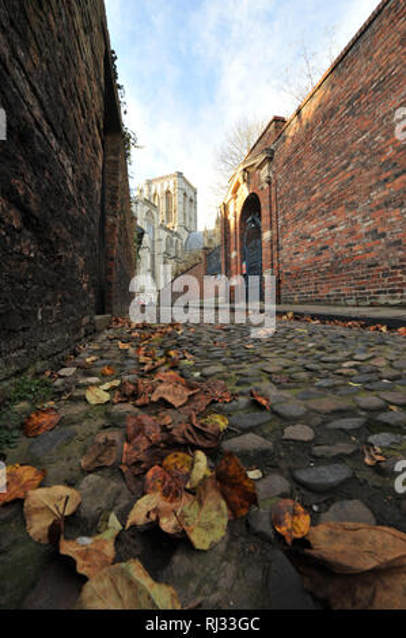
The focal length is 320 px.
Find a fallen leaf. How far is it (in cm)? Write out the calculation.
Pixel: (126, 589)
Opposite edges: (82, 589), (175, 592)
Span in the image = sqrt((175 - 82)^2 + (592 - 589)^2) = 93 px
Physical span ≈ 9.4 cm
Depth = focal length * physical span / span in the image = 320 * 9.4 / 93 = 32.3 cm
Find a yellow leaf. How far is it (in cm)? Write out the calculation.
Pixel: (205, 516)
Opposite edges: (201, 549), (209, 477)
Span in the image = sqrt((209 - 201)^2 + (549 - 477)^2) = 72 px
Physical span ≈ 7.7 cm
Depth = focal length * physical span / span in the image = 320 * 7.7 / 72 = 34.2 cm
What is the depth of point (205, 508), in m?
0.345
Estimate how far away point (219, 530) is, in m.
0.340
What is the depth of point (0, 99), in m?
0.399
